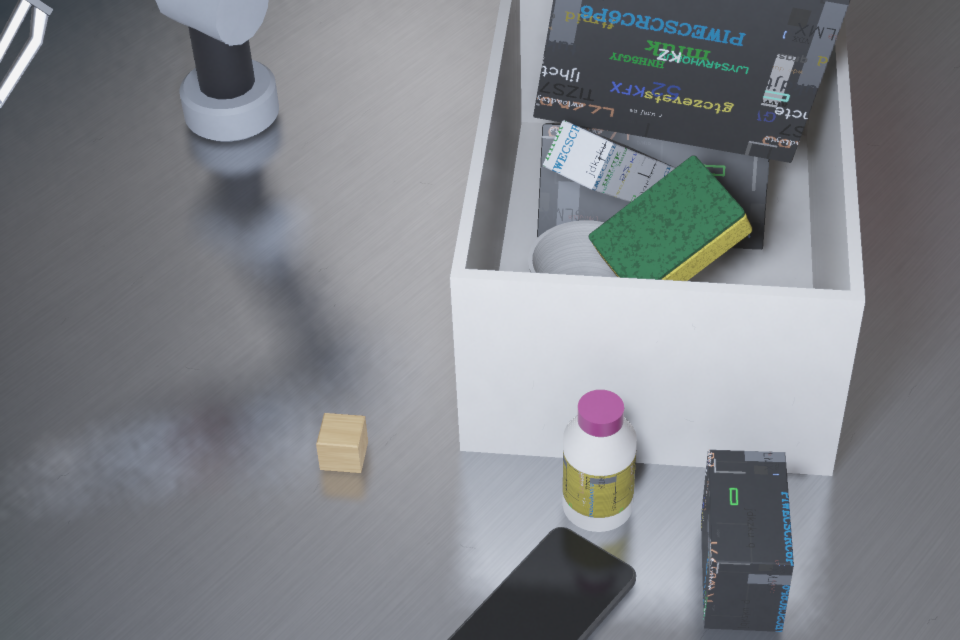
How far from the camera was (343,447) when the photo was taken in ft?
3.76

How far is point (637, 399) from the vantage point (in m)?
1.12

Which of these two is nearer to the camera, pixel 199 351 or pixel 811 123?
pixel 199 351

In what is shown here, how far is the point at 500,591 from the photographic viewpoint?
42.54 inches

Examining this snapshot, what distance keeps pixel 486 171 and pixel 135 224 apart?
34.9 centimetres

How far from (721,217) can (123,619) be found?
481mm

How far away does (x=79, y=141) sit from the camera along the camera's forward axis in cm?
143.8

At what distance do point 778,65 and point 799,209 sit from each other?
0.732ft

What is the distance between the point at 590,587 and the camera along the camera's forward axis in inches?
42.54

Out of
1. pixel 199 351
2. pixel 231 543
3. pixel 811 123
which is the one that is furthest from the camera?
pixel 811 123

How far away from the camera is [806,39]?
1.12 meters

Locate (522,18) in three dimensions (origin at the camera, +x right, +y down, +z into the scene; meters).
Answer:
(0.035, -0.247, 1.358)

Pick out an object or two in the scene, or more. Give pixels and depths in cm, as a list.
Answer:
- box (746, 540): 102.4 cm

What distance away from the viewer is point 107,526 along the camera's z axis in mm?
1138

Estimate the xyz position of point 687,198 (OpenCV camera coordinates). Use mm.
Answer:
(143, -84, 1147)

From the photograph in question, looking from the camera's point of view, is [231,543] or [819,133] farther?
[819,133]

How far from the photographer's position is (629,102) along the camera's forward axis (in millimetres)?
1193

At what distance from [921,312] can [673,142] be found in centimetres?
22.8
